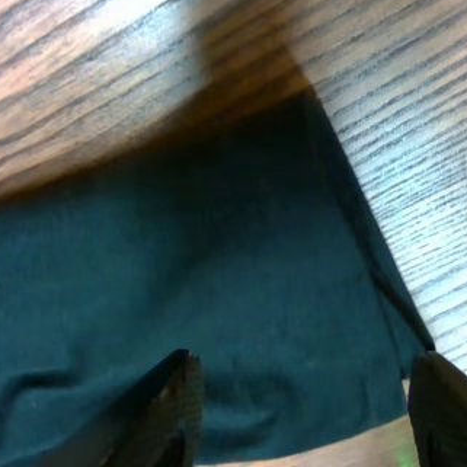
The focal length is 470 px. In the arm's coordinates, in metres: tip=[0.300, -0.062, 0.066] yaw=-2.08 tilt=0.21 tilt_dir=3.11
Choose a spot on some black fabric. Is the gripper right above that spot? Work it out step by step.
Black fabric: pixel (202, 249)
Going straight down, the gripper lands at: (284, 185)
Offset right in the picture ≈ -0.028 m
Offset up in the picture ≈ -0.025 m
Picture right, in the arm's axes = (cos(yaw), sin(yaw)) = (cos(-2.08), sin(-2.08)) = (-0.487, -0.873)
Picture up, in the arm's axes = (-sin(yaw), cos(yaw)) = (0.873, -0.487)
Move = offset right × picture right + offset up × picture up = -0.028 × (-0.487, -0.873) + (-0.025) × (0.873, -0.487) = (-0.008, 0.037) m
Goal = tip + move = (0.300, -0.062) + (-0.008, 0.037) = (0.292, -0.025) m
Length of the move = √((-0.008)² + 0.037²) = 0.038 m
Lined up (within 0.02 m)? 0.038 ≥ 0.02, so no
